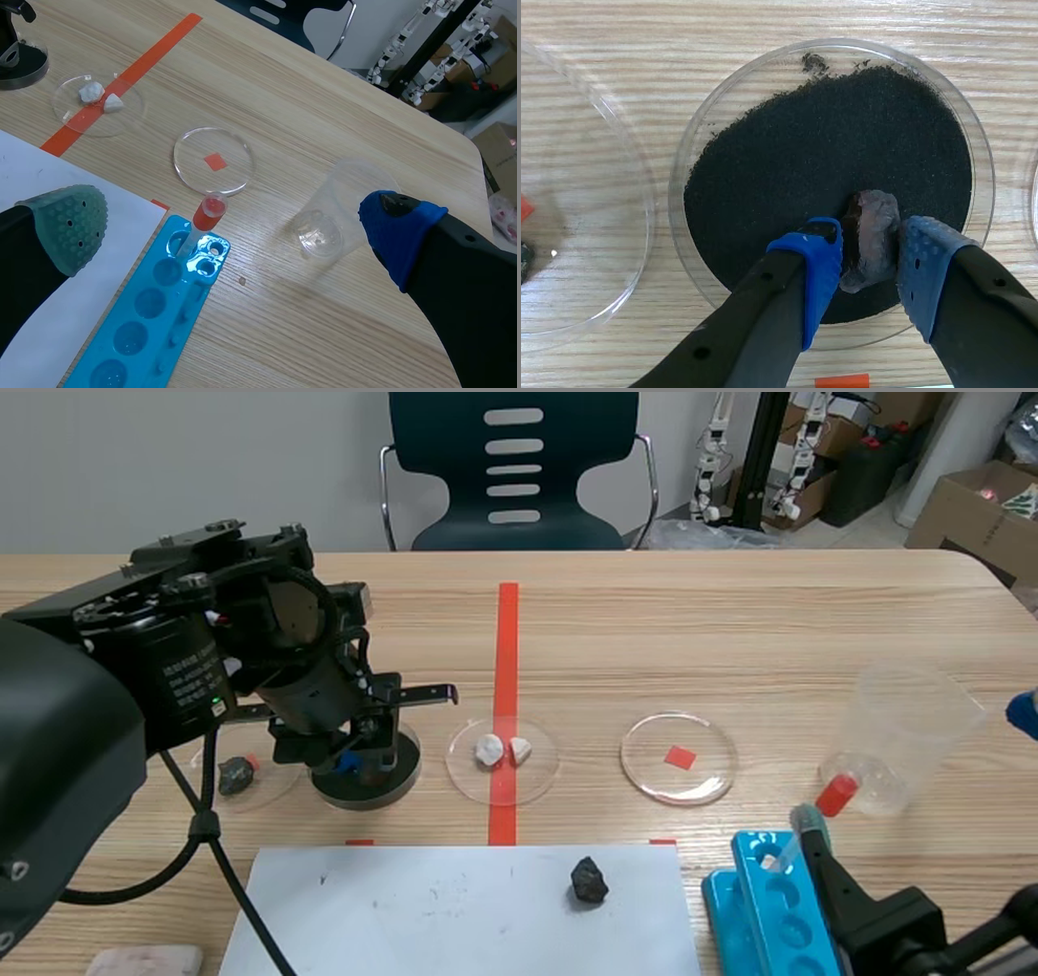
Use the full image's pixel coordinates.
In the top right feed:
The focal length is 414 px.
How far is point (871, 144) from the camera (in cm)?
11.5
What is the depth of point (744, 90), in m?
0.109
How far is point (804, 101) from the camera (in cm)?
11.1
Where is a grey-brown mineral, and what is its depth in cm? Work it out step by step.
Position in the image: (871, 239)
Edge pixels: (844, 241), (898, 243)
Size in pixels = √((898 - 844)² + (243 - 241)²) = 54 px
True size ≈ 1.9 cm
Depth = focal length · true size / size in pixels = 414 · 1.9 / 54 = 14.6 cm
